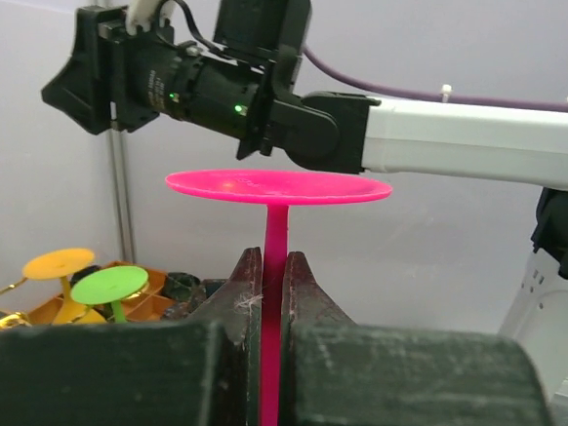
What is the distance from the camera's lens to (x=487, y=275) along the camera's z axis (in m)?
0.665

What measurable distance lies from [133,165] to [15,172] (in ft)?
0.808

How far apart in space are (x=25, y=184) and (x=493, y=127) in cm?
72.9

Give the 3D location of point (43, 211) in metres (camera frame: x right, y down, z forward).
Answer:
(-0.457, -0.004, 0.711)

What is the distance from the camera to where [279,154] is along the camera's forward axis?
2.396ft

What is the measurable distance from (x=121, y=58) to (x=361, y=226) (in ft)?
1.723

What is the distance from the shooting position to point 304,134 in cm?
28.0

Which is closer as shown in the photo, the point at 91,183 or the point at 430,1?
the point at 430,1

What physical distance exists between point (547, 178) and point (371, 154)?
0.432 ft

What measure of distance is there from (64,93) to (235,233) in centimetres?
52.1

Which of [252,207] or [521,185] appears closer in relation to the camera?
[521,185]

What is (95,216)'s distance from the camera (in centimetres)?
83.3

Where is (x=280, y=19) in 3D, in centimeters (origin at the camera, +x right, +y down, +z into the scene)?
(-0.3, -13.9, 27.3)

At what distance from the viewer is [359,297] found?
30.03 inches

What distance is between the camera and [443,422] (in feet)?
0.097

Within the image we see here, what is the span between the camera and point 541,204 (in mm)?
341

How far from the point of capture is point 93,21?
0.894ft

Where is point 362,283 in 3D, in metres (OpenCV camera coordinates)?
(0.154, 0.138, 0.751)

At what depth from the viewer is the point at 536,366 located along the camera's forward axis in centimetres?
3.3

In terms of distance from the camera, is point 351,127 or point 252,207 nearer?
point 351,127

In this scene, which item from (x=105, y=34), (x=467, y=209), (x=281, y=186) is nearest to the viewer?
(x=281, y=186)

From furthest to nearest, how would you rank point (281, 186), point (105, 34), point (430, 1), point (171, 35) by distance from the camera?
point (430, 1), point (171, 35), point (105, 34), point (281, 186)

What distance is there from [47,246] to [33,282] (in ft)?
0.235
